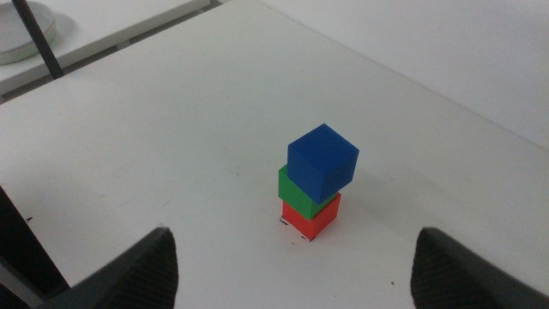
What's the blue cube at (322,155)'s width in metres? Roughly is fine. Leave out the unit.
0.07
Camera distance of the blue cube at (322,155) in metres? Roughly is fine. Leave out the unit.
0.38
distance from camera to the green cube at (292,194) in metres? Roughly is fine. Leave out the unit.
0.43
